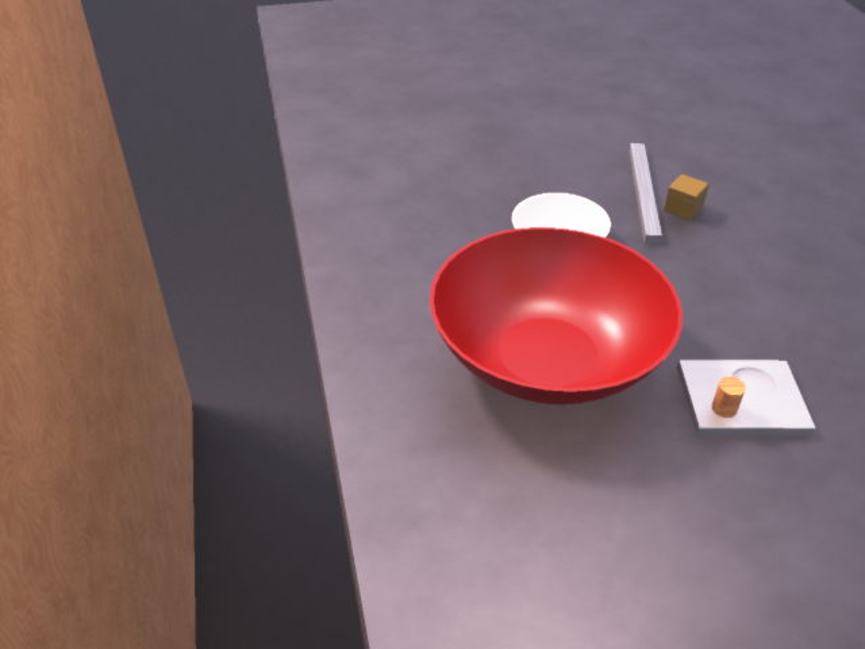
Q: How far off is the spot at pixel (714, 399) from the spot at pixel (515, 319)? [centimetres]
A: 16.9 centimeters.
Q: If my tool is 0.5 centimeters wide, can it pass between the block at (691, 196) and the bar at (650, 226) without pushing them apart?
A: Yes.
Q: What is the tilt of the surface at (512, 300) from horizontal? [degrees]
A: 36°.
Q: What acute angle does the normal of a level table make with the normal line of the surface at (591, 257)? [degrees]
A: 61°.
